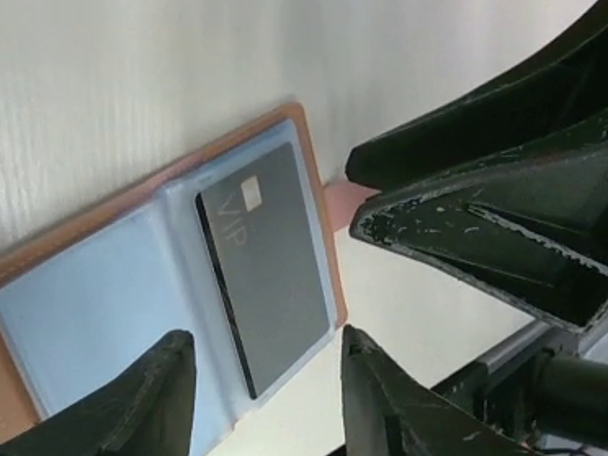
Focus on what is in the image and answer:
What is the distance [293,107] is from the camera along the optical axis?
254 millimetres

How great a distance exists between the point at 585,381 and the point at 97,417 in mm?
451

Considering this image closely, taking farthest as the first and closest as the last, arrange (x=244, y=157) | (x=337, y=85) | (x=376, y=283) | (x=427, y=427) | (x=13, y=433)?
(x=376, y=283), (x=337, y=85), (x=244, y=157), (x=13, y=433), (x=427, y=427)

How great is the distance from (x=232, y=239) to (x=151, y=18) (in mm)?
77

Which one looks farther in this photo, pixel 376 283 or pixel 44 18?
pixel 376 283

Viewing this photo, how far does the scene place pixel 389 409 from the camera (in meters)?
0.094

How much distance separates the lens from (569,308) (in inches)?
8.18

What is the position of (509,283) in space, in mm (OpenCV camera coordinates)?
(66, 18, 210)

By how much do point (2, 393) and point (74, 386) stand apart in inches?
0.82

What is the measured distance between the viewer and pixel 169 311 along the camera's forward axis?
8.05 inches

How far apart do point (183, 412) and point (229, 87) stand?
134mm

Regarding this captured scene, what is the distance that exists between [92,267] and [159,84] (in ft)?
0.207

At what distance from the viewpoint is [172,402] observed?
0.368 ft

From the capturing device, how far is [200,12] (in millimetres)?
214

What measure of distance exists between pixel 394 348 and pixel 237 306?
140mm

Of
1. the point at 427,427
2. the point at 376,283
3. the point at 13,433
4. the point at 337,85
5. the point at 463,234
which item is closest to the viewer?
the point at 427,427

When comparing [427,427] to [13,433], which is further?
[13,433]

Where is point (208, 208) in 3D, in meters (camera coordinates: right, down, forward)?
(-0.032, -0.006, 0.213)

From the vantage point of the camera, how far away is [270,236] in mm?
239

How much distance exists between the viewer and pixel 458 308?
15.69 inches

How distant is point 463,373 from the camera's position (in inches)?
16.38

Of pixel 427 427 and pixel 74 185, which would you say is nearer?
pixel 427 427

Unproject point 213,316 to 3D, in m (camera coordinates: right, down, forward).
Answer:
(-0.032, 0.031, 0.220)
